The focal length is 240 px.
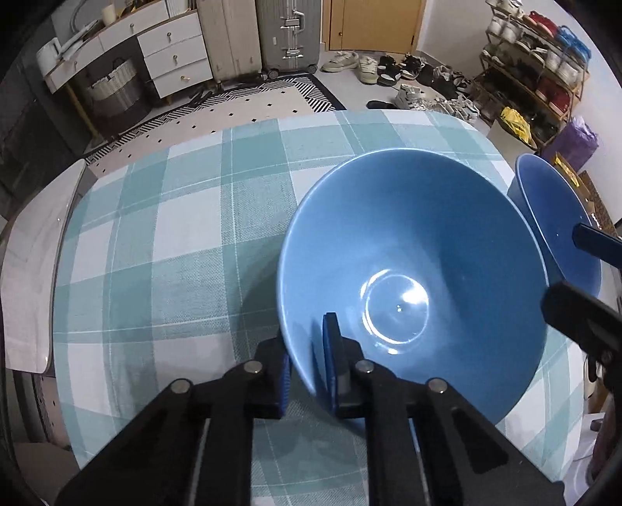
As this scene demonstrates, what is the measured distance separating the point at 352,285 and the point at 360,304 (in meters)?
0.016

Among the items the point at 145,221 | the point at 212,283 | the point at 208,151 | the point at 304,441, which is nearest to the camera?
the point at 304,441

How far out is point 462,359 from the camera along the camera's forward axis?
0.128 metres

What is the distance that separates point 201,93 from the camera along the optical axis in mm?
1062

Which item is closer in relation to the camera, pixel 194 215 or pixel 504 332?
pixel 504 332

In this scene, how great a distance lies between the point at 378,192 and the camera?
151 millimetres

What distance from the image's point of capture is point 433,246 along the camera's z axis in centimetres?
17.0

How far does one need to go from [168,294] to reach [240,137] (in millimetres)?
200

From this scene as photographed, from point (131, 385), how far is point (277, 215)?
0.214 m

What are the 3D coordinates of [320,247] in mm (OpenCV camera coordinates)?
(7, -6, 133)

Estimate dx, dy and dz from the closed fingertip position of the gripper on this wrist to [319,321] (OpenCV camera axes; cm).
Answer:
(0.6, -0.1, -0.4)

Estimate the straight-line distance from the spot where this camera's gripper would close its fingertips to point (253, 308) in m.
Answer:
0.067

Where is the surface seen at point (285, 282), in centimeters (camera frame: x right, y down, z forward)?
(-1.0, 1.0, 10.1)

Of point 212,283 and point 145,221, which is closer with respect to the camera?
point 212,283

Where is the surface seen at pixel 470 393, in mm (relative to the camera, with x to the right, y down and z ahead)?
(97, 81, 102)

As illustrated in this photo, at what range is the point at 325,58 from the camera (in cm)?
124.5

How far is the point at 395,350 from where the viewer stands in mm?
154

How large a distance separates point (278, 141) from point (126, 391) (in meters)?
0.312

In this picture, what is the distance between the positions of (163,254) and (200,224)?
47 mm

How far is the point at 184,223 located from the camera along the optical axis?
21.2 centimetres

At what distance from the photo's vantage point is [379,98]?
3.419ft

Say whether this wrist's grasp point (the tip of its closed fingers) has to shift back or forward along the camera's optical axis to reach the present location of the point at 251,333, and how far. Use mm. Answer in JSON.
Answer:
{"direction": "forward", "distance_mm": 42}

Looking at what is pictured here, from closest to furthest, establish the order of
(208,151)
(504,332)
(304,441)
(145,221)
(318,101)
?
1. (504,332)
2. (304,441)
3. (145,221)
4. (208,151)
5. (318,101)

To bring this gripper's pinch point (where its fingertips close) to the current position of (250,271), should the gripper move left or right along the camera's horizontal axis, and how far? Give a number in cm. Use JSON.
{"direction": "left", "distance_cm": 4.8}

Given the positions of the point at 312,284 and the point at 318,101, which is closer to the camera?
the point at 312,284

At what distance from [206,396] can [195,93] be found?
5.050ft

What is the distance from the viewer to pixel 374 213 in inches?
6.25
